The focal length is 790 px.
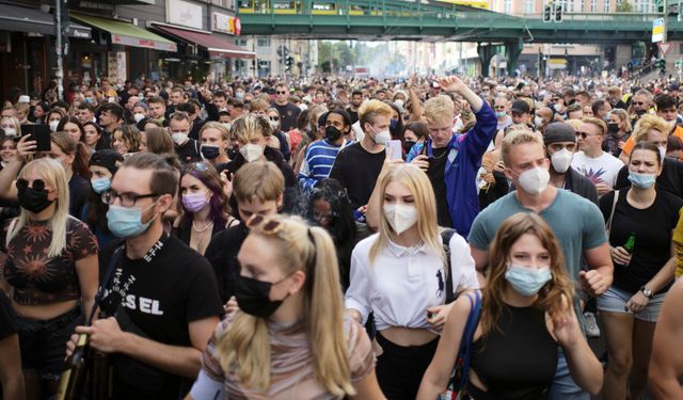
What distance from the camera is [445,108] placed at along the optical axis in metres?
6.33

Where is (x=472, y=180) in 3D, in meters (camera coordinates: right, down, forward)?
(1.02, -0.15, 6.16)

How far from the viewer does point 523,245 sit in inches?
139

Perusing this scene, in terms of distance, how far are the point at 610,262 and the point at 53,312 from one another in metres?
3.13

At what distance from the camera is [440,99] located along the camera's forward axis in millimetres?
6496

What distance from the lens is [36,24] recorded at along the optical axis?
1838 cm

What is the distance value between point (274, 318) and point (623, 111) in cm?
880

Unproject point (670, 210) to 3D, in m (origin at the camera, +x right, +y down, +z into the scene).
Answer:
(2.28, 0.07, 5.46)

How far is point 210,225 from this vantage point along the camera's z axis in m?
5.22

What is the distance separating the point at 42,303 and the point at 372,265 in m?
1.83

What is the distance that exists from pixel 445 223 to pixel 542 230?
2.70 meters

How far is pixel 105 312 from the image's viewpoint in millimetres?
3615

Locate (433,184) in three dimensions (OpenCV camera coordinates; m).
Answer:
(0.74, -0.13, 6.36)

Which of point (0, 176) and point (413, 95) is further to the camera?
point (413, 95)

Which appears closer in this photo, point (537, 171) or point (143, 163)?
point (143, 163)

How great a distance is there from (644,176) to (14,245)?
13.3 feet

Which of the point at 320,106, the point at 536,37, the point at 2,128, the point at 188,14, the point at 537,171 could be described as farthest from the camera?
the point at 536,37

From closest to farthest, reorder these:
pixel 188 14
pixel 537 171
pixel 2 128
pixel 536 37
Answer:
pixel 537 171, pixel 2 128, pixel 188 14, pixel 536 37

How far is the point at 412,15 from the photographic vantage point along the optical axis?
2692 inches

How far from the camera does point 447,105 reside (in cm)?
635

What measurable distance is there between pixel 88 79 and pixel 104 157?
22.9 meters

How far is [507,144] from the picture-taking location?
15.9ft

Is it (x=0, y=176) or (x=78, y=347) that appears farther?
(x=0, y=176)
